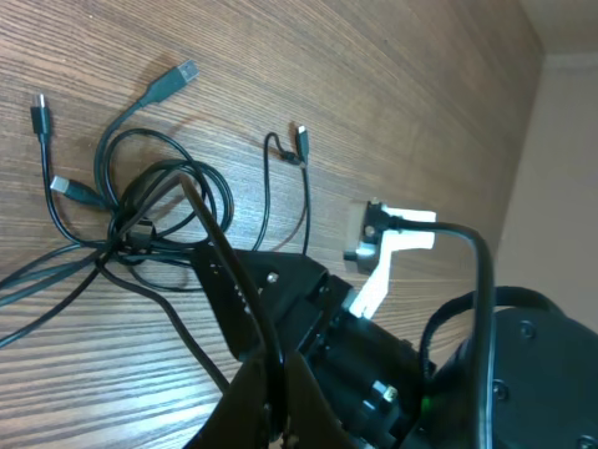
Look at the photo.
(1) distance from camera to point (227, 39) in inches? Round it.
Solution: 12 inches
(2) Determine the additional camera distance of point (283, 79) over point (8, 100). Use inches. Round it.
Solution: 6 inches
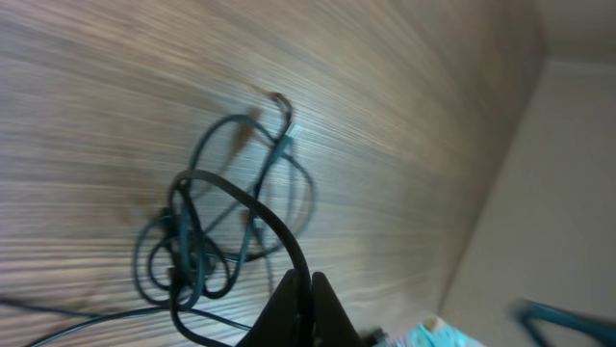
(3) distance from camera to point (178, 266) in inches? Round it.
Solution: 10 inches
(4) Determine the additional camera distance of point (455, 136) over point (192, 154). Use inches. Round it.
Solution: 13 inches
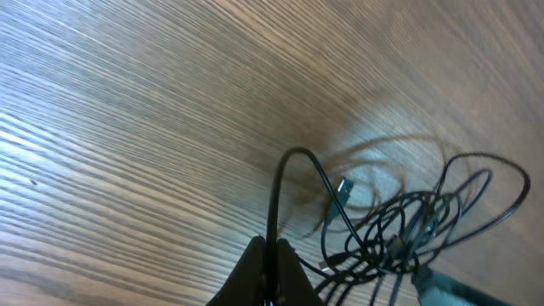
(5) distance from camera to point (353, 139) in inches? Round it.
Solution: 10 inches
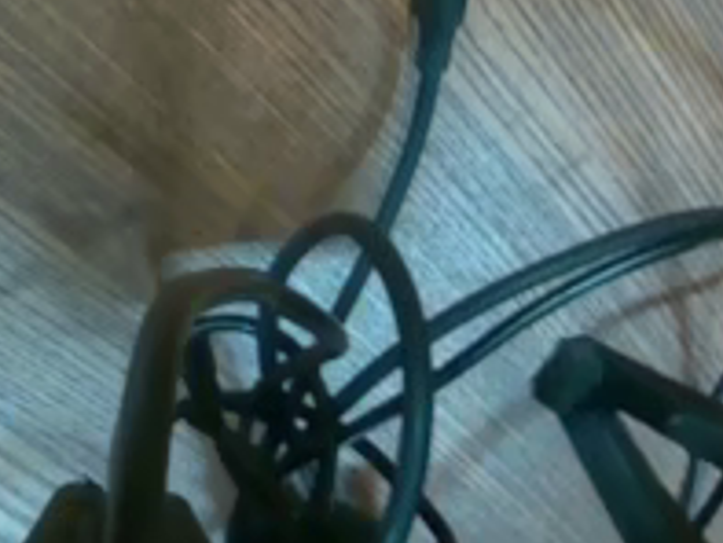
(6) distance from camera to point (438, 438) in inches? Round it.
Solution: 13 inches
